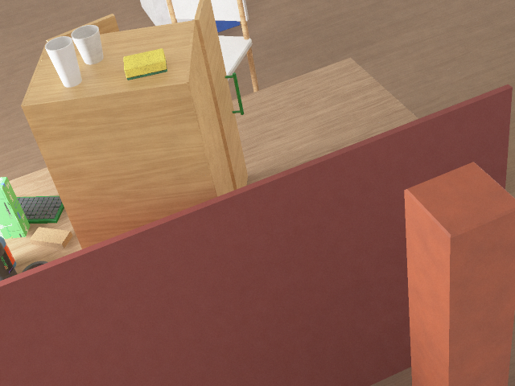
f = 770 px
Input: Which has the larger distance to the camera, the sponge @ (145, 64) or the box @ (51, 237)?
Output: the box
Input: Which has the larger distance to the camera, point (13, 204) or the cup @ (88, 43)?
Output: point (13, 204)
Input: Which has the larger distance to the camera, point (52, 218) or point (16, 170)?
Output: point (16, 170)
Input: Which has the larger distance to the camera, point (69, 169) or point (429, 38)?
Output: point (429, 38)
